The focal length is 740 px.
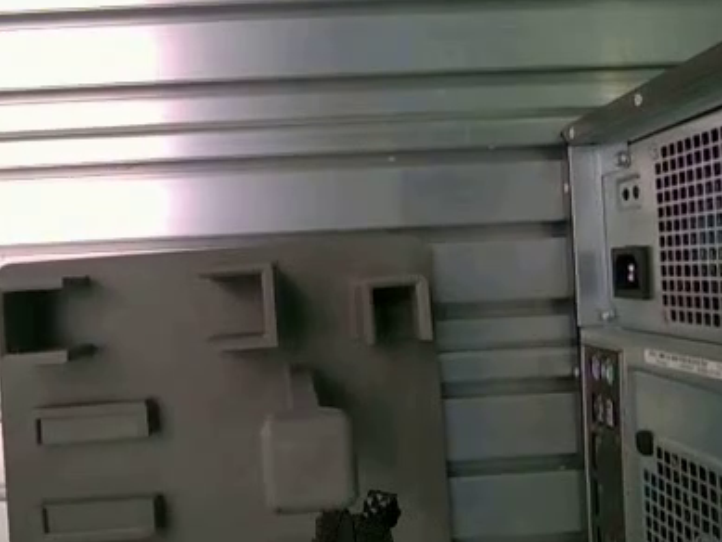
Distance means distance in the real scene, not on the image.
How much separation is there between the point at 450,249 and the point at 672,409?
133 mm

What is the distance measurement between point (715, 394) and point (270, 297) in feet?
0.581

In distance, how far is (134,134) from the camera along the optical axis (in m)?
0.366

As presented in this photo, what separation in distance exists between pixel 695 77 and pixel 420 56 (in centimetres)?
15.3

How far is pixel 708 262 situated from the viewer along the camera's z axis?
0.284 m

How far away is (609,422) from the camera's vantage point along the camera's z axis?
349 mm

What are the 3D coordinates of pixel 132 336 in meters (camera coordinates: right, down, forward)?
(-0.113, 0.033, 0.357)

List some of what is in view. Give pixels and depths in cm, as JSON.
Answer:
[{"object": "grey holder tray", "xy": [180, 359], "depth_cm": 35.9}, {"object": "slatted desk", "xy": [273, 43], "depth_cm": 37.2}]

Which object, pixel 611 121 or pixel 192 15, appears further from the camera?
pixel 192 15

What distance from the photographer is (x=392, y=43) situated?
0.378 m

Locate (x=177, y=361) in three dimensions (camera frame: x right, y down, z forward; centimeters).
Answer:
(-9.1, 4.5, 35.9)

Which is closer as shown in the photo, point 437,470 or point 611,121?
point 611,121

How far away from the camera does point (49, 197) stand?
361 millimetres

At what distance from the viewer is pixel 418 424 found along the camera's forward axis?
1.221 feet

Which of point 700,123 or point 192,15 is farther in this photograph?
point 192,15

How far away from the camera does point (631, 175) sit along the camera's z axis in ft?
1.126

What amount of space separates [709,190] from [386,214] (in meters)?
0.150

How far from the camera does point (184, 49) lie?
368 millimetres
